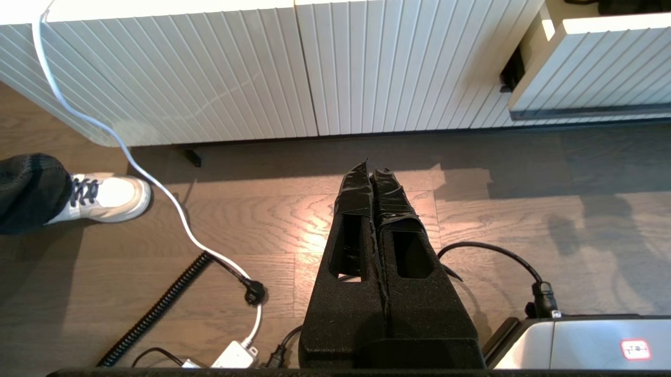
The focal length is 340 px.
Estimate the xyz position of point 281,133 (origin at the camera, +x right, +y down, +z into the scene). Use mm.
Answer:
(-108, -117, 684)

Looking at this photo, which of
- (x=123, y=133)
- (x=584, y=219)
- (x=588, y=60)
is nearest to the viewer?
(x=588, y=60)

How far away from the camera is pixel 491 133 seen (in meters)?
0.821

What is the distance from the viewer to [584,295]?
684 mm

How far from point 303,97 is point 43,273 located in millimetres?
756

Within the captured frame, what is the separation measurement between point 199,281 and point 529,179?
77.8 centimetres

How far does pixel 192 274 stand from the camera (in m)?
0.738

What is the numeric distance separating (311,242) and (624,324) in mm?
548

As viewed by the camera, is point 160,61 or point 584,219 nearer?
point 160,61

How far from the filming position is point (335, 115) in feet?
2.079

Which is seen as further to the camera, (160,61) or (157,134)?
(157,134)

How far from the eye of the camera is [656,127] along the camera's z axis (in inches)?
31.51

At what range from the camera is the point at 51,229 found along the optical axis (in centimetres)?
83.0

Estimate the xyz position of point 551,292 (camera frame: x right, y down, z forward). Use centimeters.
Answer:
(32.9, 15.4, 51.7)

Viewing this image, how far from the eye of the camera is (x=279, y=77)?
52.8cm

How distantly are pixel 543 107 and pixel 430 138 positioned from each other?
0.327m

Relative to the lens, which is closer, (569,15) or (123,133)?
(569,15)

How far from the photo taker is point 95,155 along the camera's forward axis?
889 millimetres

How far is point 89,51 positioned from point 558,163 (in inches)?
36.28

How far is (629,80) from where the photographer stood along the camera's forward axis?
463 mm

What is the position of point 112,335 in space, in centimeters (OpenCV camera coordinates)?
(-48.3, 31.2, 73.2)

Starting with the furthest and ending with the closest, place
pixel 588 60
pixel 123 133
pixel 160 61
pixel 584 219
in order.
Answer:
1. pixel 584 219
2. pixel 123 133
3. pixel 160 61
4. pixel 588 60

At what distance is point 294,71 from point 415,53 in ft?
0.591
